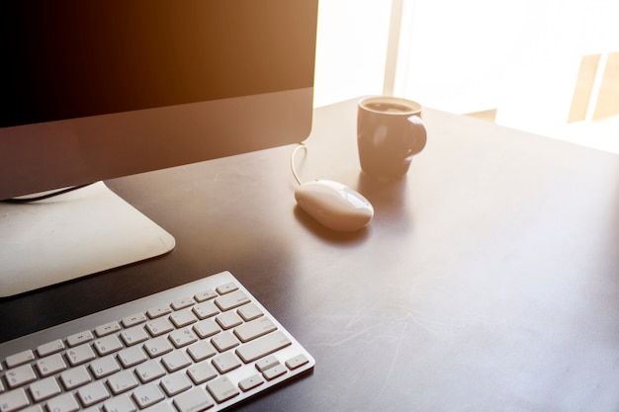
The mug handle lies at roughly 88.4 cm from the camera.
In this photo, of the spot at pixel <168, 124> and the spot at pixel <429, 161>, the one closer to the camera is the spot at pixel <168, 124>.
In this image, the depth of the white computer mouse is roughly 78.9 cm.
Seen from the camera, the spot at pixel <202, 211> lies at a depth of 82.2 cm.
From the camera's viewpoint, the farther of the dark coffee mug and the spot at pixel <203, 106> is the dark coffee mug.
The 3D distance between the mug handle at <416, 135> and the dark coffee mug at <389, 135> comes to 3.4 cm.
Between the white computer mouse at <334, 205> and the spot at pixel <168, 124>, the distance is 19.7 cm.
